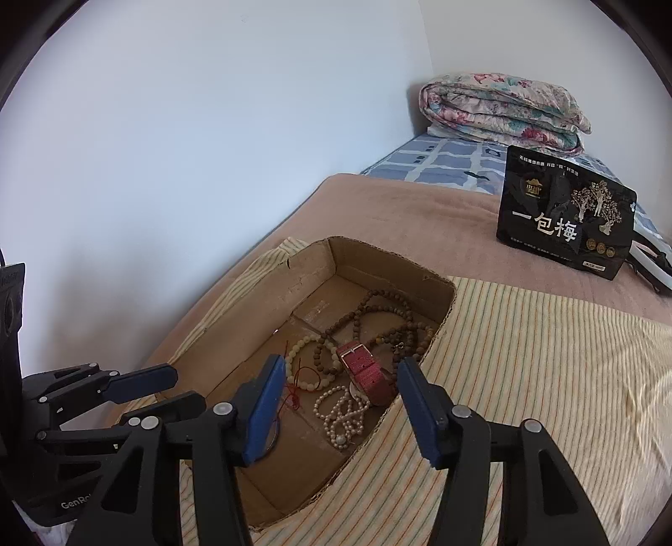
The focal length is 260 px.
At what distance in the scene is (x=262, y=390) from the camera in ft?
0.294

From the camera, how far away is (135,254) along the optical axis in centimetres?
27.7

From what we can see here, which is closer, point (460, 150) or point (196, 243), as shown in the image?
point (196, 243)

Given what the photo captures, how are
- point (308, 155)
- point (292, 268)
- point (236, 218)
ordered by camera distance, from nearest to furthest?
point (292, 268) < point (236, 218) < point (308, 155)

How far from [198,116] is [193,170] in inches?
3.50

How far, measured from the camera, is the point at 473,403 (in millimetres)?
193

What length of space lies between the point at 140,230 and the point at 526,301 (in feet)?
1.676

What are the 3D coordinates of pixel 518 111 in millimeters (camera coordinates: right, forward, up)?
(693, 621, 694)

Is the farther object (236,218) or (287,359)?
(236,218)

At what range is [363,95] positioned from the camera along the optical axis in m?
0.584

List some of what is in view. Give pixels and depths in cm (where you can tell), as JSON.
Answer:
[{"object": "white pearl strand", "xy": [342, 415]}, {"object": "black snack bag", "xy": [564, 227]}, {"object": "shallow cardboard box", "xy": [311, 276], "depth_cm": 30.9}, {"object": "red-strapped watch", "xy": [367, 370], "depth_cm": 17.9}, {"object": "folded floral quilt", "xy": [504, 109], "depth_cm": 65.5}, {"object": "cream bead bracelet", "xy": [298, 346]}]

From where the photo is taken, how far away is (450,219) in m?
0.401

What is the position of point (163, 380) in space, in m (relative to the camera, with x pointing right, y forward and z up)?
(-0.121, 0.141, -0.061)

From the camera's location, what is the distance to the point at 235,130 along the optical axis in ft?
1.129

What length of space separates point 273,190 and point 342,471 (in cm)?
46.7

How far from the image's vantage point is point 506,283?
0.281 m

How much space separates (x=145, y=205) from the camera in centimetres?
26.9

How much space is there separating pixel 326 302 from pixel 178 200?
0.872 ft
